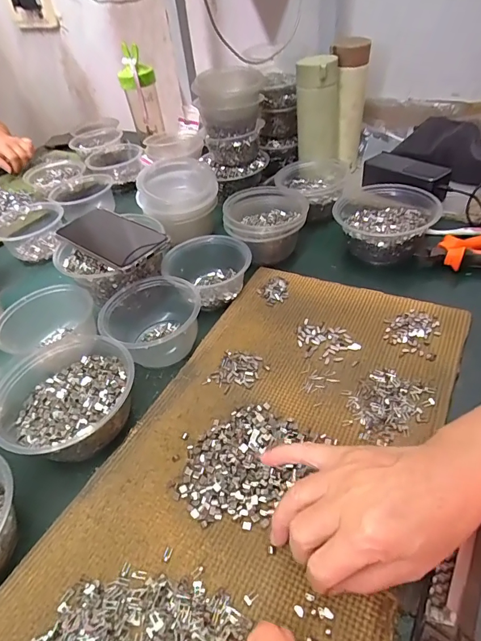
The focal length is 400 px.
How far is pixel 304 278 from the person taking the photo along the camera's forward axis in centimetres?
53.4

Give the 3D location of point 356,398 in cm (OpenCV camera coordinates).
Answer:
(11.2, 7.5, 39.0)

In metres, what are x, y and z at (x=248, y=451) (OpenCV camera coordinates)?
(0.007, 0.115, 0.356)

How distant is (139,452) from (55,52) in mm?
1222

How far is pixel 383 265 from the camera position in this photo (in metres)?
0.550

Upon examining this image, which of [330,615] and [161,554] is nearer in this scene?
[330,615]

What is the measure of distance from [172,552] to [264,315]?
27.5cm

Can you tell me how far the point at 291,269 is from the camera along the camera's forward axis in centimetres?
60.6

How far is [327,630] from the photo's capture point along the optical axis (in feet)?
0.864

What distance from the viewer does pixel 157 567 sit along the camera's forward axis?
30.7cm

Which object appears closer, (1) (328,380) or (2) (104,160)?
(1) (328,380)

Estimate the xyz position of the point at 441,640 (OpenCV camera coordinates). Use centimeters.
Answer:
(12.1, 19.3, 24.4)

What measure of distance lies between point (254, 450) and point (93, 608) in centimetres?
16.3

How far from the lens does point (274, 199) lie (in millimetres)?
598

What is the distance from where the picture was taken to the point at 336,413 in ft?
1.258

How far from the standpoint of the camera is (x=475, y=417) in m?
0.281

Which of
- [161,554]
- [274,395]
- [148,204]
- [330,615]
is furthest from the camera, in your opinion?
[148,204]

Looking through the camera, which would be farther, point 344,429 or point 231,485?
point 344,429

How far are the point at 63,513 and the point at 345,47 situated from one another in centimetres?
69.1

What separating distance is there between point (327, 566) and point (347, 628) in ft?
0.183

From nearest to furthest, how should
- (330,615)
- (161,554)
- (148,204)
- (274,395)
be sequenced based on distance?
(330,615), (161,554), (274,395), (148,204)

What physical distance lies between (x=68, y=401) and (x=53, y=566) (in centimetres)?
14.1

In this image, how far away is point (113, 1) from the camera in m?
0.932
